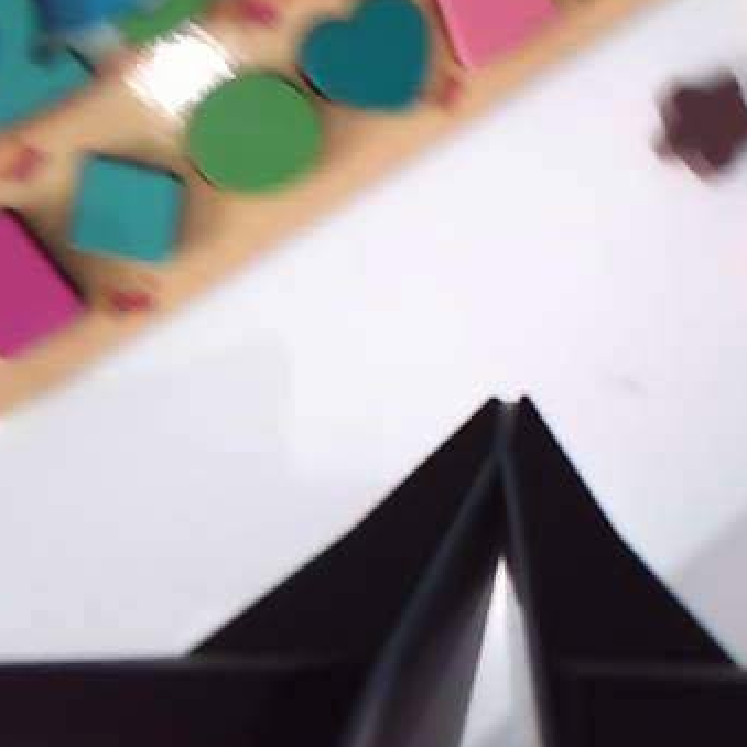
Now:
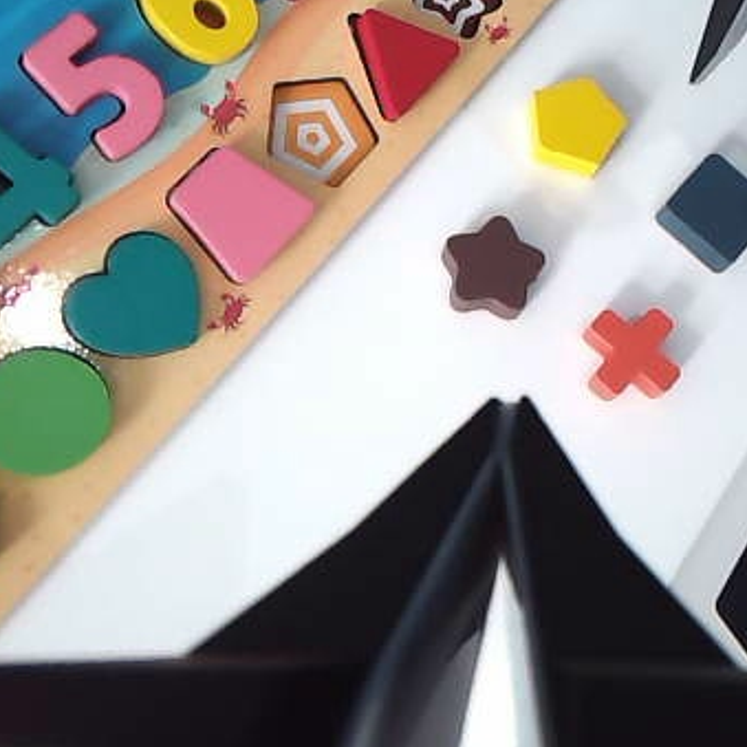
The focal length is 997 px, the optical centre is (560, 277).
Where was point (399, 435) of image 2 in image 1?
[573, 260]
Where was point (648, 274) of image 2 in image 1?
out of view
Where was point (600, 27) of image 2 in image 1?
out of view
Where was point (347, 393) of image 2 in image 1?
[535, 204]
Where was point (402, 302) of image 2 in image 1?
[610, 132]
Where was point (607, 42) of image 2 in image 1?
out of view
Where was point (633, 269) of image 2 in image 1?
out of view
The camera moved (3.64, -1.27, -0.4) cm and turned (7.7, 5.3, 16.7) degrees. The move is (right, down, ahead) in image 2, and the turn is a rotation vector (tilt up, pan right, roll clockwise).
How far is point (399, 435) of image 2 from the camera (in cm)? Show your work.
In image 1: (573, 260)
Lens distortion: small
With the camera's turn undone = (573, 260) rotated by (-7.7, -5.3, -16.7) degrees = (496, 403)
Parallax in x = 496 - 399 = 97 px
Pixels from centre = 496 - 560 = -64 px
Depth = (focal length × move right - pixels from centre × move ahead) / parallax = (997 × 3.64 - (-64) × (-0.4)) / 97 = (3629.08 - 25.6) / 97 = 3603.48 / 97 = 37.1 cm
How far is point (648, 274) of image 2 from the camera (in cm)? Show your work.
In image 1: out of view, so can't triangulate
Estimated depth ≈ 42.7 cm
